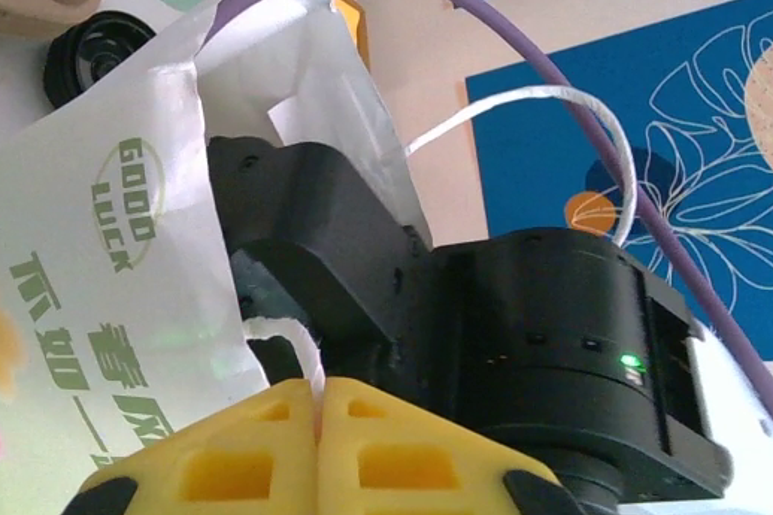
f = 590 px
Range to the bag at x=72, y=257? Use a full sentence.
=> The distance from the camera to the bag is 162 millimetres.
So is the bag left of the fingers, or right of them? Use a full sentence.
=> Relative to the gripper, the bag is on the left.
